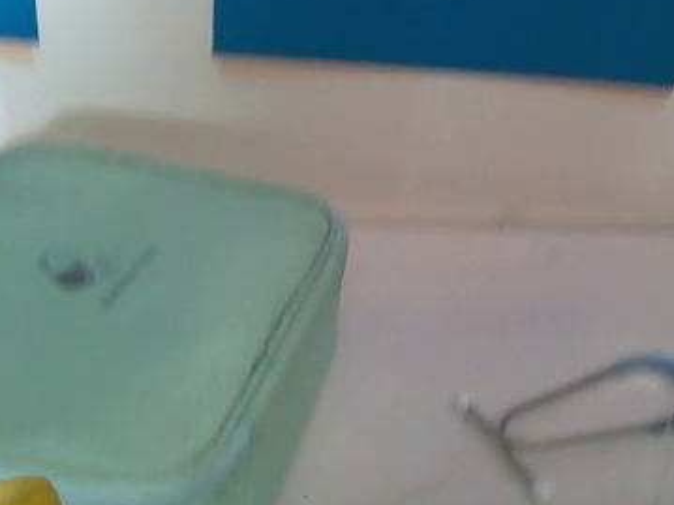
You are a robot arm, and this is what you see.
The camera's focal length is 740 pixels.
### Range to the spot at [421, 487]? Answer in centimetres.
39.6 cm.

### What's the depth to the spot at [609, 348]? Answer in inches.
20.4 in.

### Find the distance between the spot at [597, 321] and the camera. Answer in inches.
21.5 in.

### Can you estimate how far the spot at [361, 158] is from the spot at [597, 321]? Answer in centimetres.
24.4 cm.

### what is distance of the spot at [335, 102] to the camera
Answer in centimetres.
61.6 cm.

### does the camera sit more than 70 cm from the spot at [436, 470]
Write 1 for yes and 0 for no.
0

